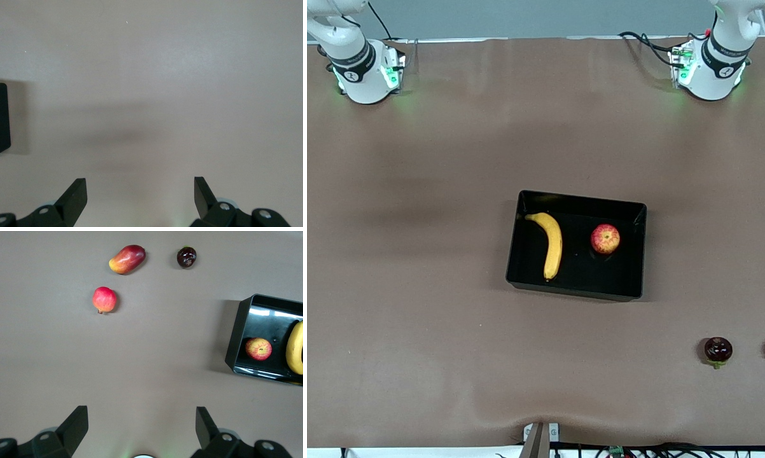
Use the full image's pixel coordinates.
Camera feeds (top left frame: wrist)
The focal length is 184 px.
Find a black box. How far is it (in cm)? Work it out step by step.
Pixel: (4, 119)
Opposite edges: (5, 84), (5, 149)
Apparent size = 149 − 84 = 65 px
True size ≈ 21.6 cm
Distance = focal length × true size ÷ apparent size = 184 × 21.6 ÷ 65 = 61.1 cm
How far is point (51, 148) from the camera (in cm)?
62.6
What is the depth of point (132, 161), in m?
0.625
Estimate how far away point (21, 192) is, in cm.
66.1
